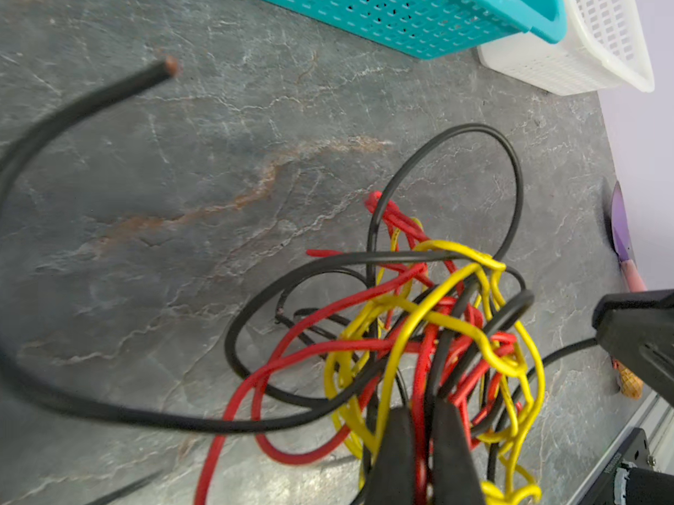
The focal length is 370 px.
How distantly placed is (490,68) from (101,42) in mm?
308

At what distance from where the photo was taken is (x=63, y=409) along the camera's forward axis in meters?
0.160

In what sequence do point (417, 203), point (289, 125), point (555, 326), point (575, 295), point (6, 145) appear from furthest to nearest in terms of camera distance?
1. point (575, 295)
2. point (555, 326)
3. point (417, 203)
4. point (289, 125)
5. point (6, 145)

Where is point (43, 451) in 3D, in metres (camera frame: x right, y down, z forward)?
(-0.096, 0.062, 0.157)

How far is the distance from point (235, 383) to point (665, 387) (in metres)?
0.178

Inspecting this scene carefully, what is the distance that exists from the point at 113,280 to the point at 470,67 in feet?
1.062

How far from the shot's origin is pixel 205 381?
0.603ft

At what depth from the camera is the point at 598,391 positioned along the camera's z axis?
379 millimetres

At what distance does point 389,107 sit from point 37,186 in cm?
19.6

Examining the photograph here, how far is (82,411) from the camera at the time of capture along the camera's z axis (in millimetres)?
163

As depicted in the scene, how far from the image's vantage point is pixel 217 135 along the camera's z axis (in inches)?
7.86

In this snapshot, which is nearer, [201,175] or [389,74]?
[201,175]

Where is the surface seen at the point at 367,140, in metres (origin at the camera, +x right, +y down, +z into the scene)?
(0.022, -0.073, 0.251)

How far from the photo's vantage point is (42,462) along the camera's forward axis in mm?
156

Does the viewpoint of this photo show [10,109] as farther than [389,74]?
No

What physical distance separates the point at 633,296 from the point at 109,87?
0.753ft

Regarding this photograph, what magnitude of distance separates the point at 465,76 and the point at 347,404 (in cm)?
31.3

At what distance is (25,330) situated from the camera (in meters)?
0.158

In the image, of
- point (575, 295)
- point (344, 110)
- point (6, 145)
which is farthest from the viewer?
point (575, 295)

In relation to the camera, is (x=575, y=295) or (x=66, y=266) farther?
(x=575, y=295)

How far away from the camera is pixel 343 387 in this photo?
0.403 ft

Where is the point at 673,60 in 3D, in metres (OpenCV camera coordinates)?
(0.550, -0.294, 0.488)
